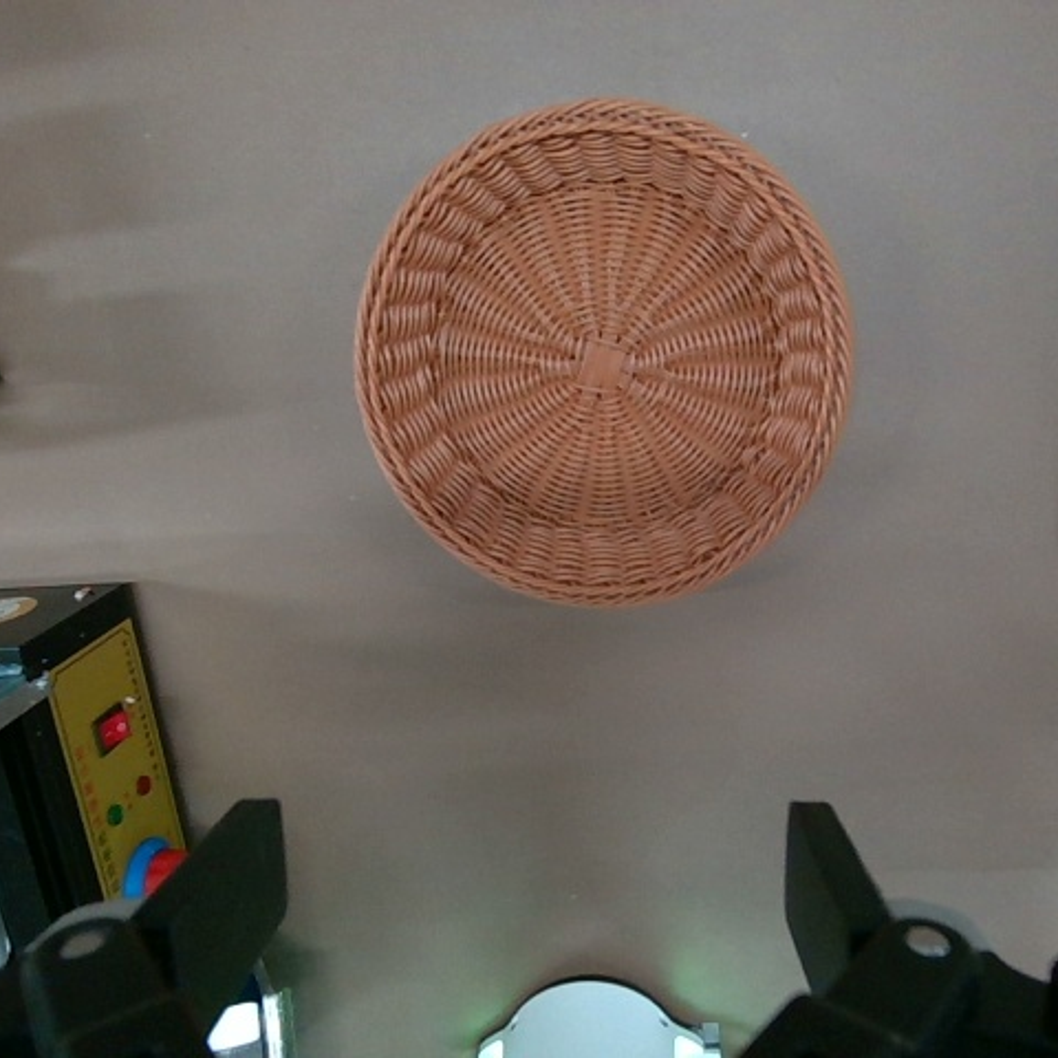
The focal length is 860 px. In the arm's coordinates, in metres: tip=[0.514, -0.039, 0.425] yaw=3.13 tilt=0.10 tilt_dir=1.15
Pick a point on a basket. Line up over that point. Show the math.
Basket: pixel (607, 342)
Where the gripper would land: (608, 459)
Error right in the picture: about 0.000 m
Error up in the picture: about 0.074 m
Picture right, in the arm's axes = (cos(yaw), sin(yaw)) = (cos(3.13), sin(3.13)) = (-1.000, 0.012)
Picture up, in the arm's axes = (-sin(yaw), cos(yaw)) = (-0.012, -1.000)
Move = error right * picture right + error up * picture up = 0.000 * (-1.000, 0.012) + 0.074 * (-0.012, -1.000) = (-0.001, -0.074) m
Target = tip + move = (0.514, -0.039) + (-0.001, -0.074) = (0.513, -0.113) m
Distance to move = sqrt((-0.001)^2 + (-0.074)^2) = 0.074 m
Already lined up (within 0.02 m)? 0.074 >= 0.02, so no
